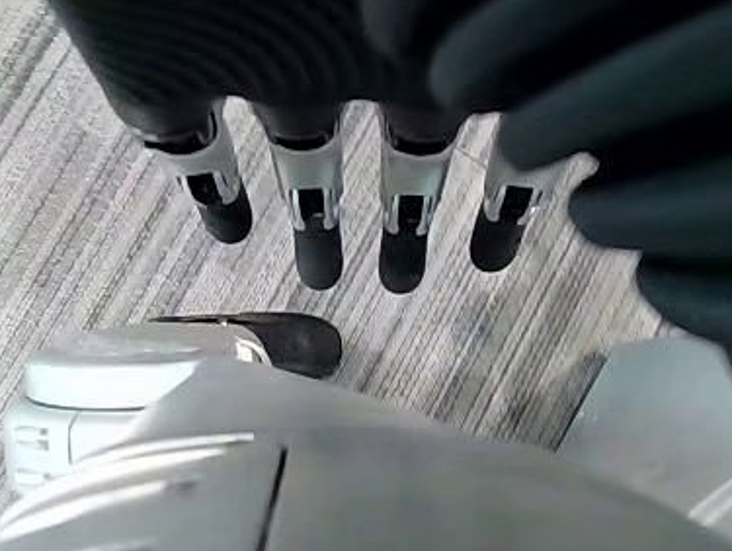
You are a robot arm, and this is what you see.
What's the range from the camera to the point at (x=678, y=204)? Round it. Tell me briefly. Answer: The camera sees the point at (x=678, y=204) at a depth of 7 cm.
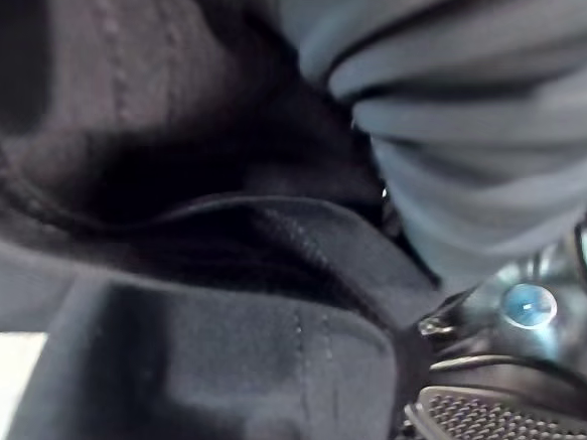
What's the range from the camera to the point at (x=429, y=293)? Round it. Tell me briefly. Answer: The camera sees the point at (x=429, y=293) at a depth of 9 cm.
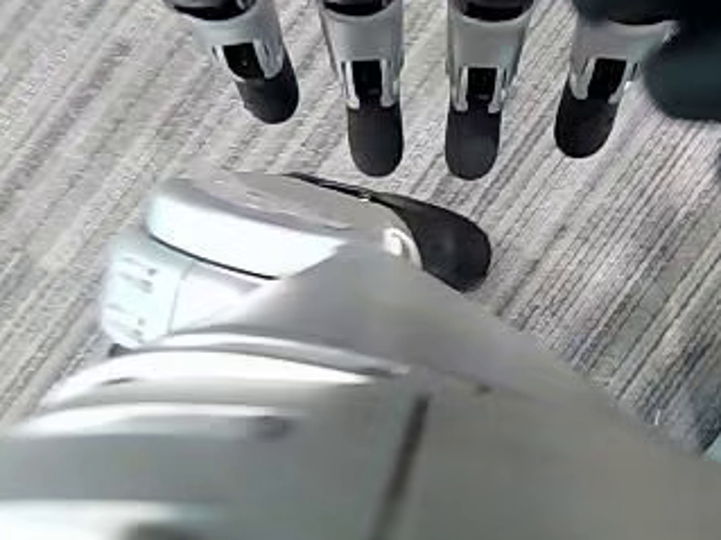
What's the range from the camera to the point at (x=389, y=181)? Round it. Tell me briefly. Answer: The camera sees the point at (x=389, y=181) at a depth of 54 cm.
